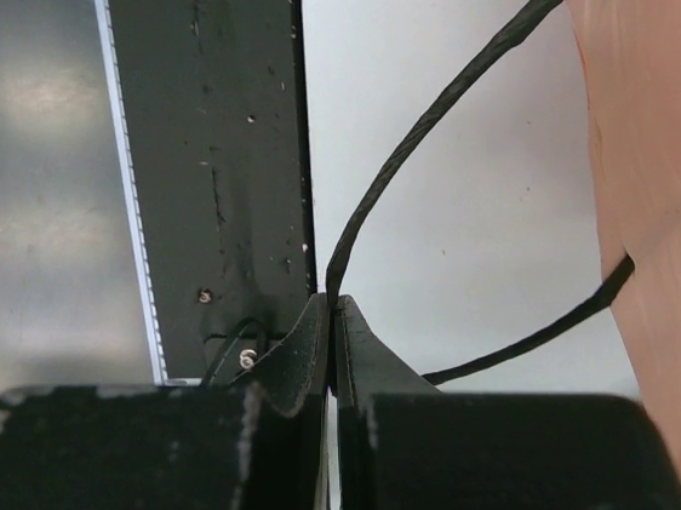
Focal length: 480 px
Q1. The surface at (250, 325) is how far from the surface at (391, 311)? In inches, please. Just the number.
A1. 4.0

Q2. Can you tell me whether the surface at (250, 325) or the surface at (227, 75) is closer to the camera?
A2. surface at (227, 75)

Q3. Which is further off, the surface at (391, 311) or the surface at (550, 78)?
A3. surface at (391, 311)

Q4. What's the depth to the surface at (159, 202)? In inches, please. Just the number.
A4. 12.8

Q5. What depth would a depth sensor at the camera report for the surface at (318, 67)? In inches, please. Just the number.
A5. 11.3

Q6. Give me the range from the camera to the surface at (395, 6). In inches, please. Just the number.
A6. 10.7

Q7. How far does the surface at (159, 202) sit from the surface at (550, 78)? In inches, please. Just the number.
A7. 10.2

